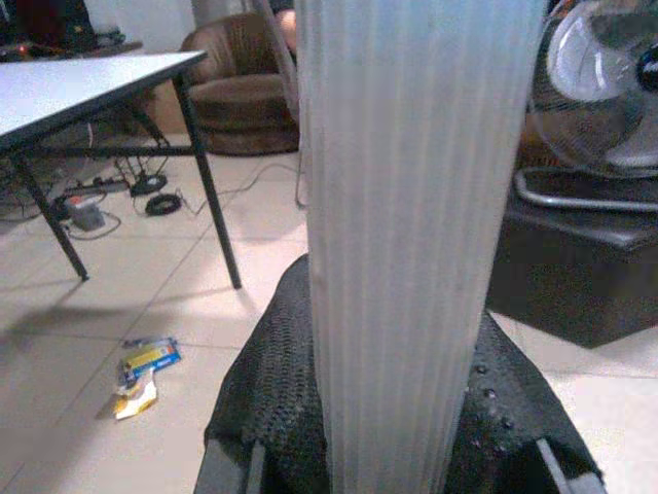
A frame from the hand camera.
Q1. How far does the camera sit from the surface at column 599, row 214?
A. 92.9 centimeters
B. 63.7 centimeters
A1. A

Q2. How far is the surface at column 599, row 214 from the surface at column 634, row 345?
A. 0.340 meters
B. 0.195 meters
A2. A

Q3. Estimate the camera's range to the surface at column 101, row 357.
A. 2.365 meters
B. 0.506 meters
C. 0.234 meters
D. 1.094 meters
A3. D

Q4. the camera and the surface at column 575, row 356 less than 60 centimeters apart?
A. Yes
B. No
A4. B

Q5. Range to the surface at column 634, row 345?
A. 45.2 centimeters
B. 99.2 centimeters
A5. B

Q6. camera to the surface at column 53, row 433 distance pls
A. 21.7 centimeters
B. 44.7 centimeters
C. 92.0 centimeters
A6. C

